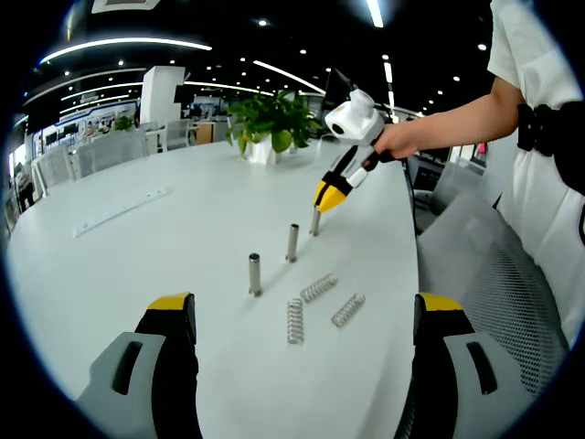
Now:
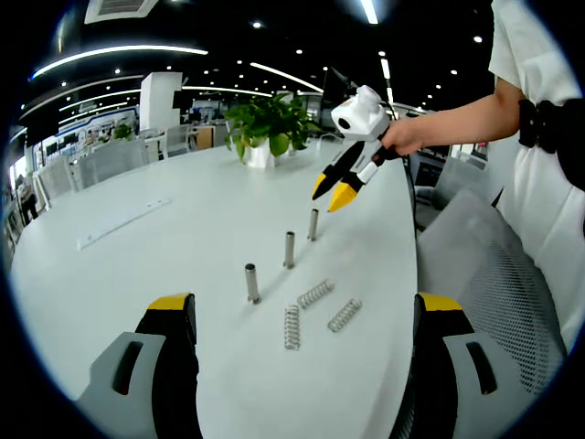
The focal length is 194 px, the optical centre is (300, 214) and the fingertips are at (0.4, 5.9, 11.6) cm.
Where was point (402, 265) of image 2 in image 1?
[403, 263]
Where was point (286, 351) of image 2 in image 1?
[288, 345]
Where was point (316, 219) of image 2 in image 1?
[319, 214]
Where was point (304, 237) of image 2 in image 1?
[306, 232]
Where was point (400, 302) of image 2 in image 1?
[402, 301]
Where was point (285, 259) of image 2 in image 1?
[288, 252]
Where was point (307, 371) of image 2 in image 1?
[310, 367]
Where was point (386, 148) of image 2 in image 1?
[378, 153]
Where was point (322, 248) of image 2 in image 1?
[324, 243]
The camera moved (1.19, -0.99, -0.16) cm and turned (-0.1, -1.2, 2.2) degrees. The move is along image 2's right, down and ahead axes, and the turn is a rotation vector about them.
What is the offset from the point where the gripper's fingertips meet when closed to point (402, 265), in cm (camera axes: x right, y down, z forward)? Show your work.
In image 1: (403, 263)
Lens distortion: too large to triangulate
Estimated depth: about 29.6 cm
Right of the camera: about 17.7 cm
Down from the camera: about 8.9 cm
Offset = (right, down, depth) - fingertips = (17.7, 8.9, 29.6) - (0.4, 5.9, 11.6) = (17.3, 3.0, 18.0) cm
Between the fingers? no
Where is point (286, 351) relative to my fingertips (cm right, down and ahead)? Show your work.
In image 1: (288, 345)
Lens distortion: too large to triangulate
Estimated depth: about 16.3 cm
Right of the camera: about -1.5 cm
Down from the camera: about 14.1 cm
Offset = (right, down, depth) - fingertips = (-1.5, 14.1, 16.3) - (0.4, 5.9, 11.6) = (-1.9, 8.2, 4.7) cm
Between the fingers? no
